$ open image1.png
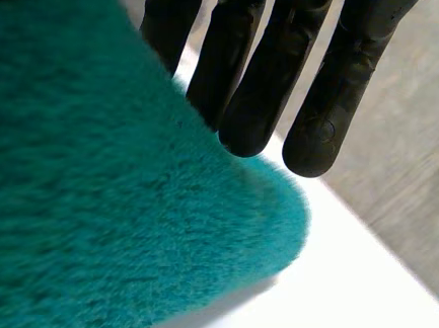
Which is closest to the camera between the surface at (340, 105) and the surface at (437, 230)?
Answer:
The surface at (340, 105) is in front.
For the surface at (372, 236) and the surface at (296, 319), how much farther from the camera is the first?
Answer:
0.330 metres farther.
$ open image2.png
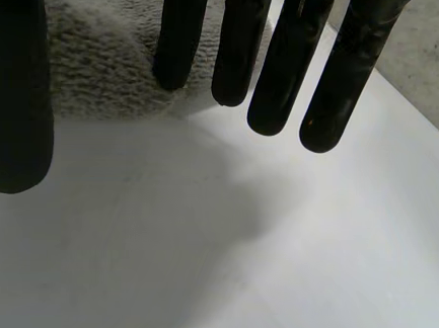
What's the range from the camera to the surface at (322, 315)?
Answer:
The depth is 0.158 metres.
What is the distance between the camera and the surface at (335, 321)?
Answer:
Estimated at 0.160 metres.
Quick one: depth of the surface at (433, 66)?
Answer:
Maybe 0.584 metres.
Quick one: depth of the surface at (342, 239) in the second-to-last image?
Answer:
The surface at (342, 239) in the second-to-last image sits about 0.404 metres away.
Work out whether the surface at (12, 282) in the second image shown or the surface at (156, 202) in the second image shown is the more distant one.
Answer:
I'd go with the surface at (156, 202) in the second image shown.
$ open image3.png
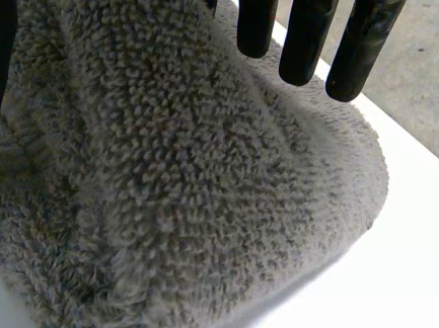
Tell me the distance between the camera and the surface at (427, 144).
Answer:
About 0.603 metres from the camera.
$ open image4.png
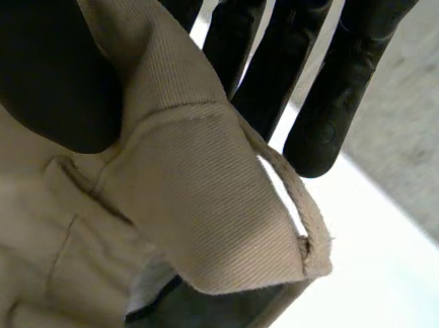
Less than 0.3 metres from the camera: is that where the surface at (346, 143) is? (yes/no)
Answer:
No
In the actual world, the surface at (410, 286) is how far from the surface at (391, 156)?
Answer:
0.241 metres or so.
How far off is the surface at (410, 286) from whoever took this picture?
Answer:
Approximately 0.428 metres.
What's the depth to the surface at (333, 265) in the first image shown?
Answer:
That's 0.313 metres.
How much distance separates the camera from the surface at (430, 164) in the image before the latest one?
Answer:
Maybe 0.516 metres.
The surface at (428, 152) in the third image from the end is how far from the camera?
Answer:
Its depth is about 0.444 metres.
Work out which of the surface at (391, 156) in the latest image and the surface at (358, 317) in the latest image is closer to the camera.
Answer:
Pretty sure it's the surface at (358, 317) in the latest image.
